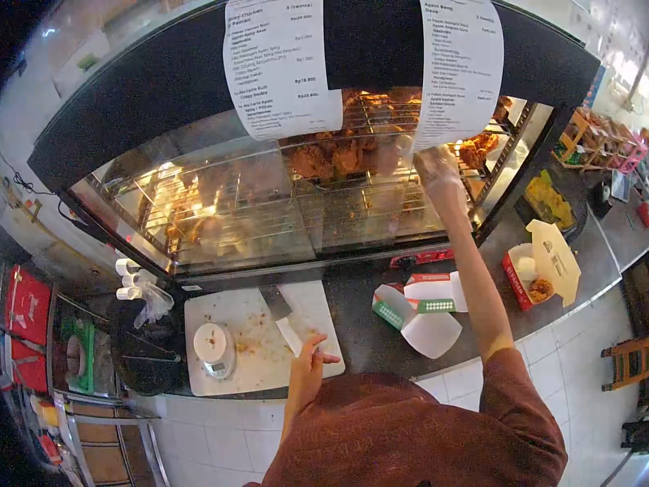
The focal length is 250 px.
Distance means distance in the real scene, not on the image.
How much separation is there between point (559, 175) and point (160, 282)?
1447 mm

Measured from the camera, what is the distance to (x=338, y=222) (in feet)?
2.012

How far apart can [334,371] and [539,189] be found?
93.7 cm

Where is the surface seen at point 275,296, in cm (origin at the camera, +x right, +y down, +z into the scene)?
(-13.4, 14.1, 65.4)

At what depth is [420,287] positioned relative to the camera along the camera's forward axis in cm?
56.9

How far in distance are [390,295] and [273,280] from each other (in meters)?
0.317

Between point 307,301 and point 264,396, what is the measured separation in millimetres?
277

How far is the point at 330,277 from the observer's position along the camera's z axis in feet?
2.202

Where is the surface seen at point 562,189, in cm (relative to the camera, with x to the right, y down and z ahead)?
(91.5, -21.6, 62.4)

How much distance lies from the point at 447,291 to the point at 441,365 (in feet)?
0.606

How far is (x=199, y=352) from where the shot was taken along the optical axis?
0.553 m

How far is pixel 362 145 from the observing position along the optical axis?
0.427 metres

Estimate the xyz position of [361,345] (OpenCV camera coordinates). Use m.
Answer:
(0.087, 0.253, 0.580)

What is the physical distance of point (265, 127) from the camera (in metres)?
0.193

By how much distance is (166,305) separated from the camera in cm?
59.0

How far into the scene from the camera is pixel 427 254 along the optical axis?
58.2 centimetres

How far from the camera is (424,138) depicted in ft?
0.738
